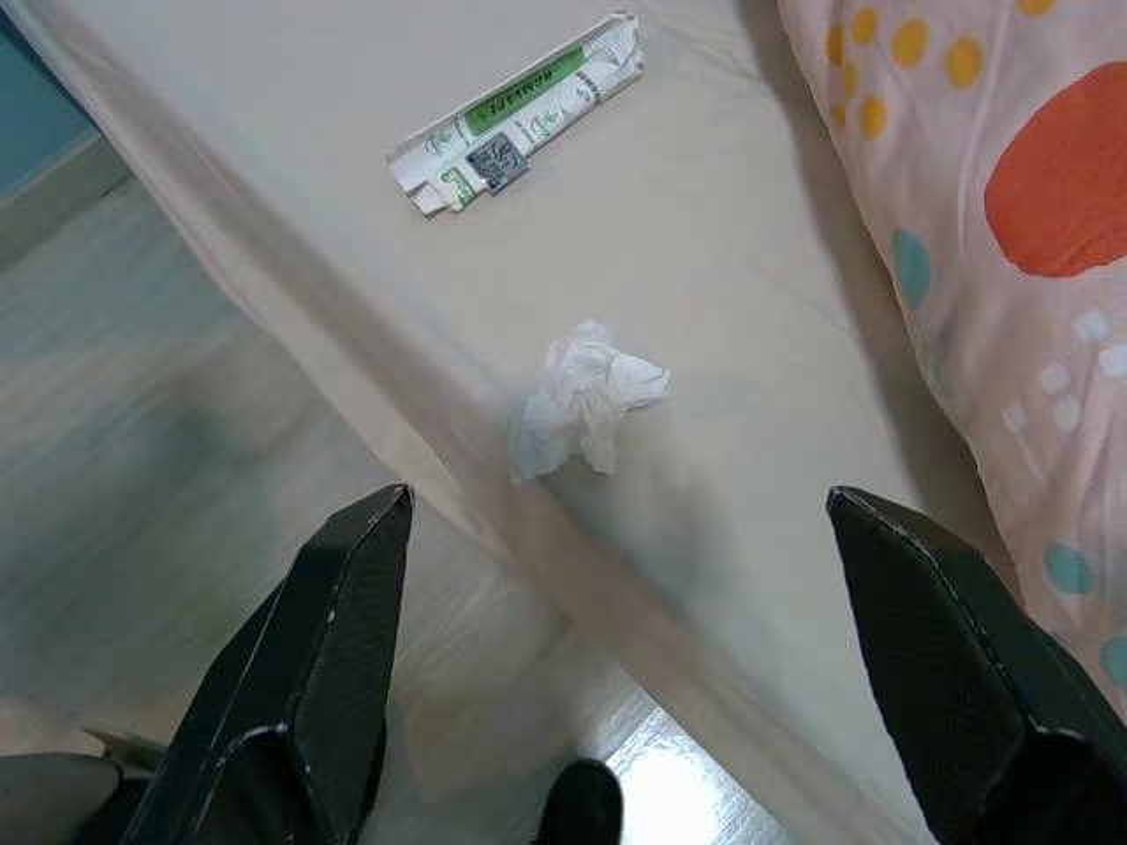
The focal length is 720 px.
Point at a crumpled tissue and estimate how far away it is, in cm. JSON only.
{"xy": [589, 404], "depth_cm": 30.3}
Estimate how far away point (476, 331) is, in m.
0.343
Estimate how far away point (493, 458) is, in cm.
34.2
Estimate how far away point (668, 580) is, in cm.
30.0
